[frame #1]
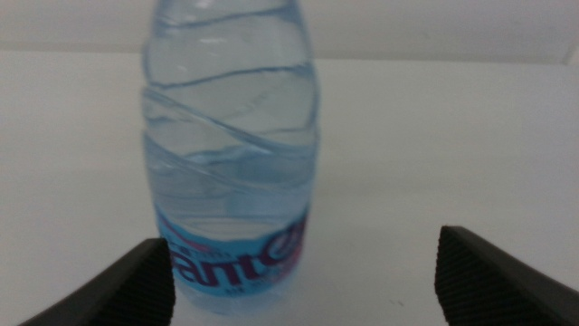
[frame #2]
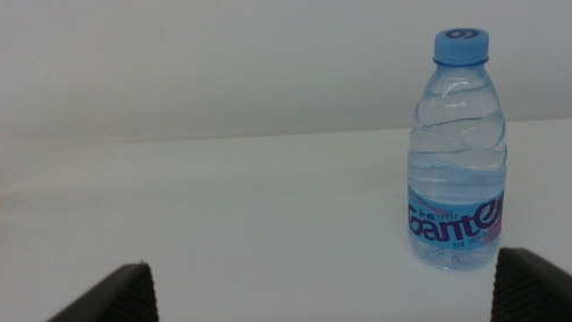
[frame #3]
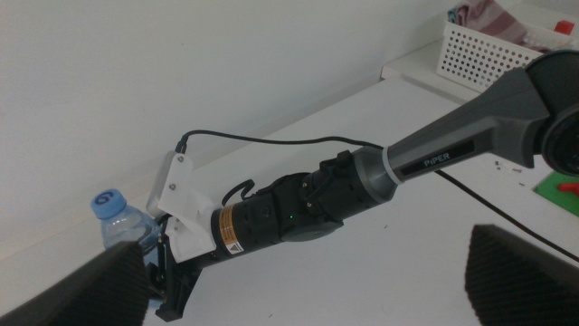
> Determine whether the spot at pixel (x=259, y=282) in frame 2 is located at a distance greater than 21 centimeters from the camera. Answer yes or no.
Yes.
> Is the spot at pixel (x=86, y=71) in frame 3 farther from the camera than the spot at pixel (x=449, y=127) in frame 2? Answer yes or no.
Yes.
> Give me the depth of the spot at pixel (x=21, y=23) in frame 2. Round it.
Approximately 62 centimeters.
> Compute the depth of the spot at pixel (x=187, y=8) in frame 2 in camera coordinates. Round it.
Approximately 60 centimeters.
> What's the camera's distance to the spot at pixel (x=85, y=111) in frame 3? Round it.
Approximately 58 centimeters.
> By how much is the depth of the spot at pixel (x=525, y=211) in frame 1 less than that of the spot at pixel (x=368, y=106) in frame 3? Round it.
60 centimeters.
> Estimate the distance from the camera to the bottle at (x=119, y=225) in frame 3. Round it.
Approximately 41 centimeters.
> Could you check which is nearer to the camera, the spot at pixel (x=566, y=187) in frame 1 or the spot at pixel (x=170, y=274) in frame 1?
The spot at pixel (x=170, y=274) in frame 1.
